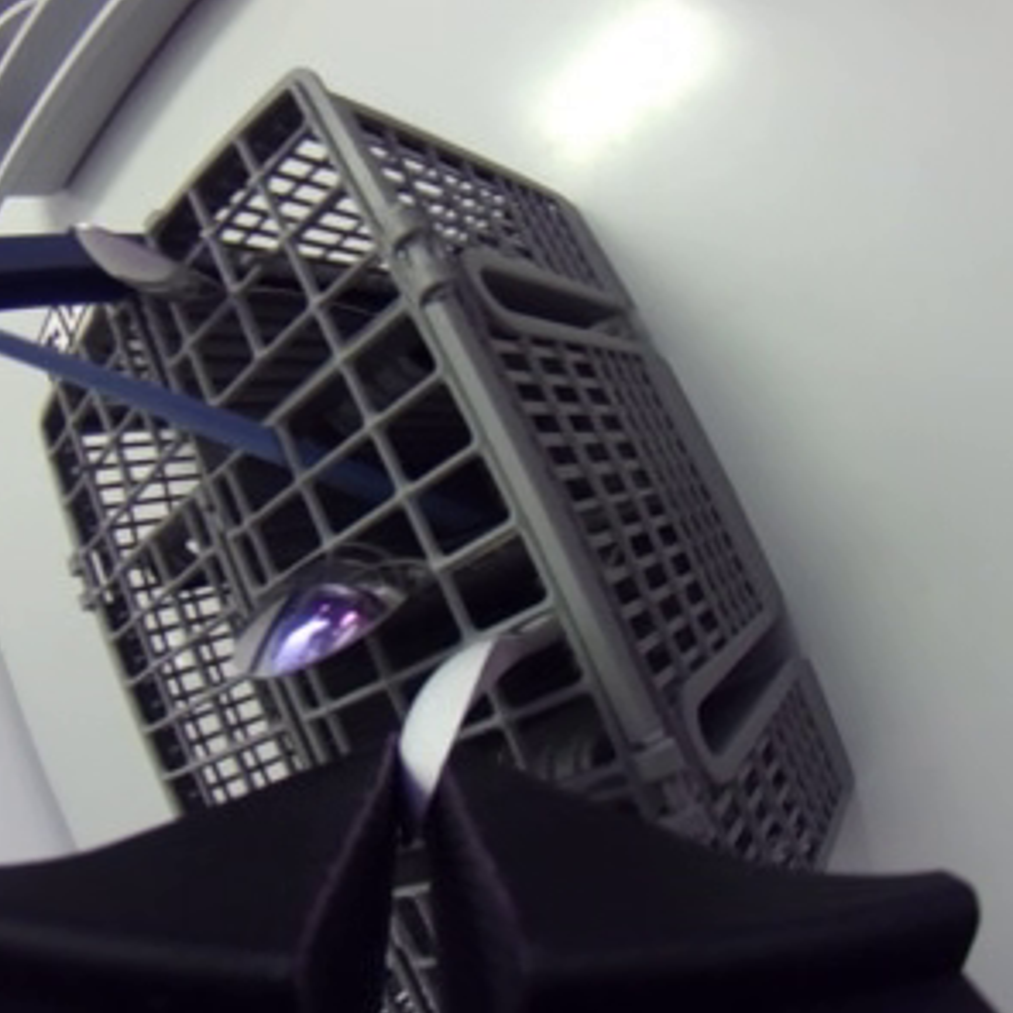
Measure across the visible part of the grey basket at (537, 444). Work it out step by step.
Actual size ~ 17.6 cm
Edge pixels: (118, 658), (689, 411)
Size in pixels = sqrt((689 - 118)**2 + (658 - 411)**2) = 622 px
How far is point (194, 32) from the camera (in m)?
0.336
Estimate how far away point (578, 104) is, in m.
0.223
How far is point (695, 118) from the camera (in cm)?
20.0
